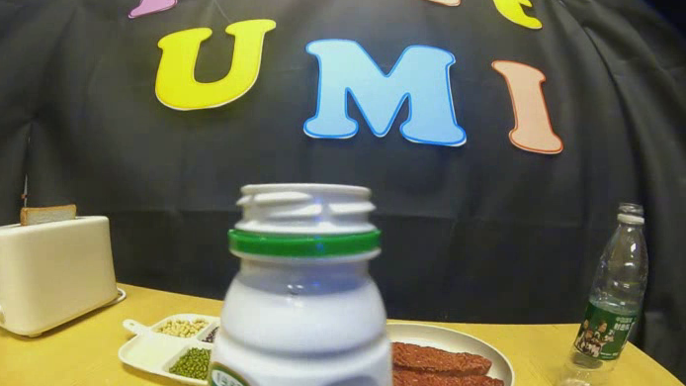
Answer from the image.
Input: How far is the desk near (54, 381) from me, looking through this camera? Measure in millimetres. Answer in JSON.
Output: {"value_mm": 172}
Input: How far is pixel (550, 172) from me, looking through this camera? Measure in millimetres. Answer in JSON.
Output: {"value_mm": 674}
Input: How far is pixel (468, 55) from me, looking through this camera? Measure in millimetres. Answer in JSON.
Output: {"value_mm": 722}
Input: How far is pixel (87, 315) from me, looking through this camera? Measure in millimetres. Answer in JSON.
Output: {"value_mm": 368}
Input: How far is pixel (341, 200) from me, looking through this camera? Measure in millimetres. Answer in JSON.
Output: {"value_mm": 86}
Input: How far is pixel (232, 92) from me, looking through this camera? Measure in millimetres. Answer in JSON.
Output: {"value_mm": 752}
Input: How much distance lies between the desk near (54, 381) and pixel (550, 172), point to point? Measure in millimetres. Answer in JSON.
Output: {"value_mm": 981}
